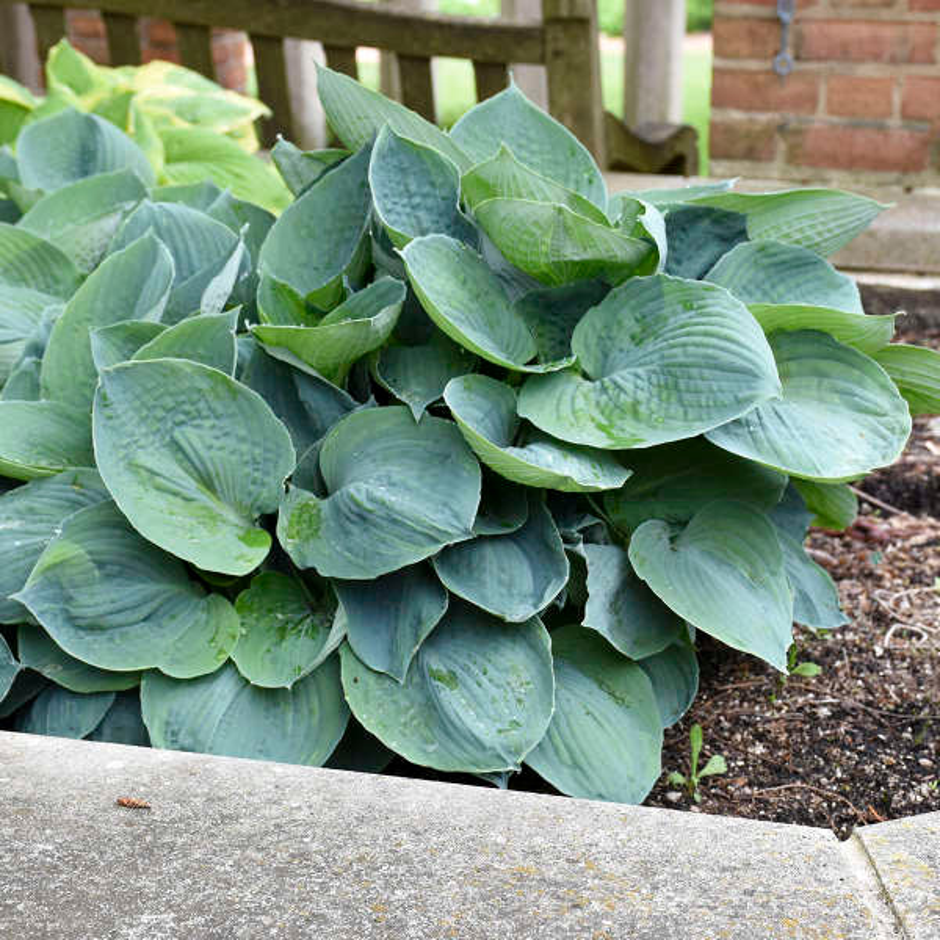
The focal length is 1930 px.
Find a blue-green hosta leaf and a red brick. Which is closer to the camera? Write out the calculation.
Blue-green hosta leaf: pixel (654, 368), depth ≈ 173.9 cm
Red brick: pixel (859, 148), depth ≈ 259.2 cm
Comparison: 173.9 < 259.2
Answer: blue-green hosta leaf
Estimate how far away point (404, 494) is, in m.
1.723
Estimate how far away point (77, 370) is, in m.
1.829
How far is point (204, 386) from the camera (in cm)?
174.3
